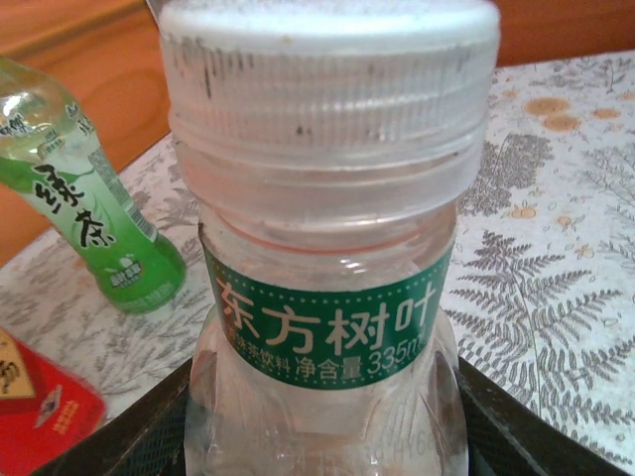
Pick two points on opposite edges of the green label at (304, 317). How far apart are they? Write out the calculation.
Actual span ~ 4.1 cm
Edges: (222, 317), (434, 319)
Span in pixels = sqrt((434 - 222)**2 + (319 - 317)**2) = 212 px
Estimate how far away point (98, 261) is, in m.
0.280
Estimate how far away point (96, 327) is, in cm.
31.9
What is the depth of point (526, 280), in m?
0.242
